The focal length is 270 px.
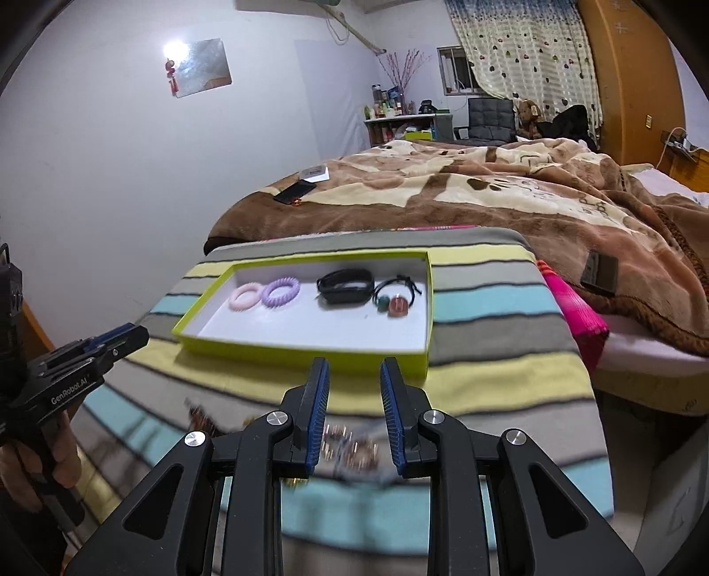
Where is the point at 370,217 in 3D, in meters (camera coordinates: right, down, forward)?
(0.041, -0.190, 0.627)

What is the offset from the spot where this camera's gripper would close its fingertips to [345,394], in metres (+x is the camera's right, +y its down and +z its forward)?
(-0.007, 0.041, 0.079)

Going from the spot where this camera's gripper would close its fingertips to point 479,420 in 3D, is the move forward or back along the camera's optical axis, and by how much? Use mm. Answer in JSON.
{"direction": "forward", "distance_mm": 36}

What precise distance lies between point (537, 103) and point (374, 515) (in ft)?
8.899

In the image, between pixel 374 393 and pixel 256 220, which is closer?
pixel 374 393

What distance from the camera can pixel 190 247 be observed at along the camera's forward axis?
1.398 meters

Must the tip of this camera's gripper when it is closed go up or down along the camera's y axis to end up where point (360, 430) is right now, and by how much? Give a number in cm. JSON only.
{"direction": "down", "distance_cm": 6.0}

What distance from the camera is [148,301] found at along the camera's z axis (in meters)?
1.254

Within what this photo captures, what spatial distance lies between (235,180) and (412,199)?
1286 mm

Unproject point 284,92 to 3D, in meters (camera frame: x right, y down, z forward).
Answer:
(-0.493, -1.478, 1.509)

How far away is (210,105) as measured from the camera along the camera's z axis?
1.165 m

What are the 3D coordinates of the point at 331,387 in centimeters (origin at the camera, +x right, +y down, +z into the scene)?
(-1.7, 7.4, 21.6)

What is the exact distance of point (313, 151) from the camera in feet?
6.269

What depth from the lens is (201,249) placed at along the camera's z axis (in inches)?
57.39

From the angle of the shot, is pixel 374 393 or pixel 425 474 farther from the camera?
pixel 374 393

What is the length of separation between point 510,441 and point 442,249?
1.071ft

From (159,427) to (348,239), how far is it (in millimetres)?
370

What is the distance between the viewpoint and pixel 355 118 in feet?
6.980

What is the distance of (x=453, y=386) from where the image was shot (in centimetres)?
19.3

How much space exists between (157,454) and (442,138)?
259.5cm

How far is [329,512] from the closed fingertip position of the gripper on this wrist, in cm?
10.2

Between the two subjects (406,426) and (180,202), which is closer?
(406,426)

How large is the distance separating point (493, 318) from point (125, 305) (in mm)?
1682

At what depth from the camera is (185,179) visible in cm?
123.9

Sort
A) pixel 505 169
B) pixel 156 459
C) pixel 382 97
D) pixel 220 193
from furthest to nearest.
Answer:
pixel 382 97 > pixel 220 193 > pixel 505 169 > pixel 156 459

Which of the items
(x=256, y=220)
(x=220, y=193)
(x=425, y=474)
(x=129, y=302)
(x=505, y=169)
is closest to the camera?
(x=425, y=474)

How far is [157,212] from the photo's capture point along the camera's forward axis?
46.04 inches
